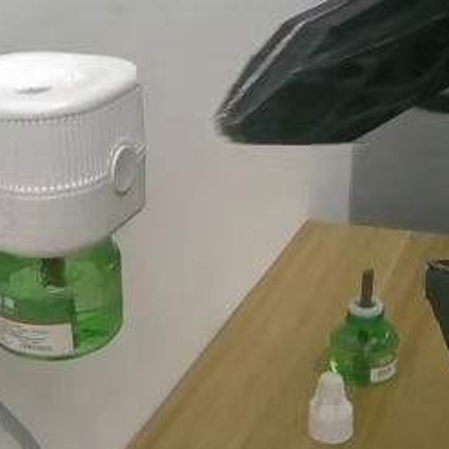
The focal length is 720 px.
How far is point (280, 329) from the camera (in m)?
0.54
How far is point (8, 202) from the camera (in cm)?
19.0
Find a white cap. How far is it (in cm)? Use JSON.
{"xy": [331, 413], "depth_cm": 41.6}
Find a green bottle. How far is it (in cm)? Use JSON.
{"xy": [364, 342], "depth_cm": 44.9}
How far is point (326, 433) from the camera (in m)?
0.42
